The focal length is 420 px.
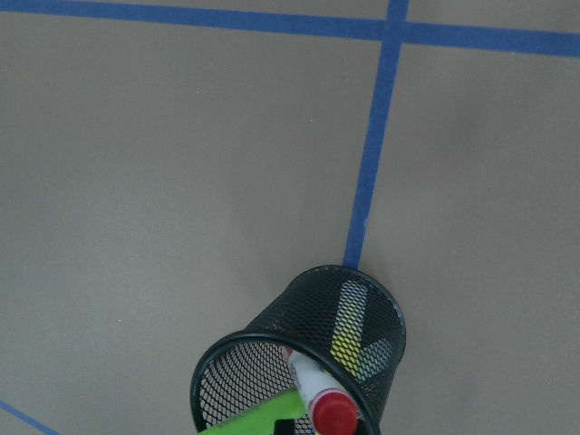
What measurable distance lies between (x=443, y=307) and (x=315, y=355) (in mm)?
103

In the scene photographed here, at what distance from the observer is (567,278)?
21.0 cm

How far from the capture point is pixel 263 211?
27.0 cm

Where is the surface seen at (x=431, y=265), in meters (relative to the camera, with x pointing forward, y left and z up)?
(0.236, -0.079, -0.026)

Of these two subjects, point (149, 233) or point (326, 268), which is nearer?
point (326, 268)

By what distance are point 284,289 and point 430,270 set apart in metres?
0.094

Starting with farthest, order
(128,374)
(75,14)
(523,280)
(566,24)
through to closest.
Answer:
(128,374) > (75,14) > (523,280) > (566,24)

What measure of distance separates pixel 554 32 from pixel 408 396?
21.2 centimetres

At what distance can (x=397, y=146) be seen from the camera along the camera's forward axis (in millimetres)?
228

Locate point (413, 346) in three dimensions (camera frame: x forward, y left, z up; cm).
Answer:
(25.1, -7.4, -7.6)

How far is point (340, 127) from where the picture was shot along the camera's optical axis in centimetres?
23.8

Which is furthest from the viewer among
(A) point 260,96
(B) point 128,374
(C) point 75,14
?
(B) point 128,374

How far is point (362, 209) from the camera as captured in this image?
0.244 meters

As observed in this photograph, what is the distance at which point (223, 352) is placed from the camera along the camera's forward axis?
19.3 centimetres

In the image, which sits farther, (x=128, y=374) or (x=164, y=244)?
(x=128, y=374)

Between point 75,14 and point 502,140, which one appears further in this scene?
point 75,14

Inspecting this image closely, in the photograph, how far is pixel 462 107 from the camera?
21.1cm

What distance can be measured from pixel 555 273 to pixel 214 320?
0.217 m

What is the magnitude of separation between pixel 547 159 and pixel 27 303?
0.430 metres

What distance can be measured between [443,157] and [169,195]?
0.601 feet

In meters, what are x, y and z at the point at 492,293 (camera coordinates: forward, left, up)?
(0.226, -0.109, -0.040)

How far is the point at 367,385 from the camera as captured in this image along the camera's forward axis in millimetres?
182

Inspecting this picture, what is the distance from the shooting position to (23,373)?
0.424 metres
